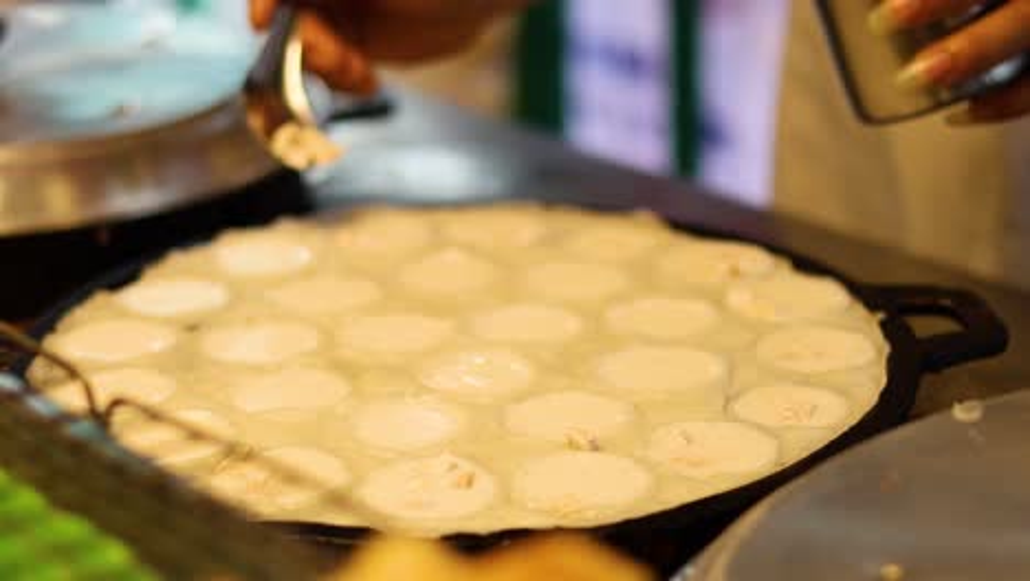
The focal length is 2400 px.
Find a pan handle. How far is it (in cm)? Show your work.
Position in the image: (951, 309)
Edges: (870, 289), (1004, 348)
Size in the image = sqrt((1004 - 870)**2 + (348 - 289)**2) = 146 px
Actual size ~ 5.1 cm
Distance = focal length * actual size / size in the image = 2400 * 5.1 / 146 = 83.8 cm
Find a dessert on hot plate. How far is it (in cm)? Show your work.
Position in the image: (480, 364)
Edges: (38, 364), (883, 370)
Size in the image = sqrt((883 - 38)**2 + (370 - 364)**2) = 845 px
Actual size ~ 29.5 cm
Distance = focal length * actual size / size in the image = 2400 * 29.5 / 845 = 83.8 cm
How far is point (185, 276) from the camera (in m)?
0.911
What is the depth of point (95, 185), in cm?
91.3
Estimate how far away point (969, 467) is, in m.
0.691
